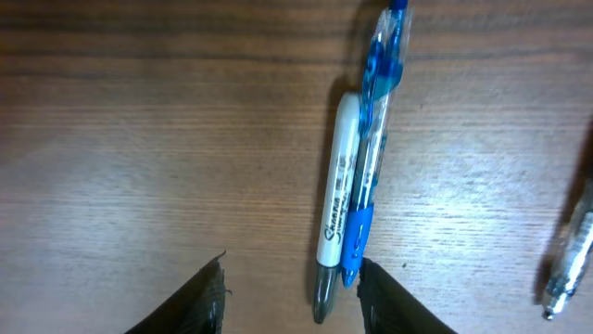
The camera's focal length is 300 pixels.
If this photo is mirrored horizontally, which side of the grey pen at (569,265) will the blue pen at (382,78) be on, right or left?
Right

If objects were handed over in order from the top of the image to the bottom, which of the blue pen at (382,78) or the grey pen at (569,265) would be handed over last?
The grey pen

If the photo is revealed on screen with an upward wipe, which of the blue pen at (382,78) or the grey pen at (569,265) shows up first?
The grey pen

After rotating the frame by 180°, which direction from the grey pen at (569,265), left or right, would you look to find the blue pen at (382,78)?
Right

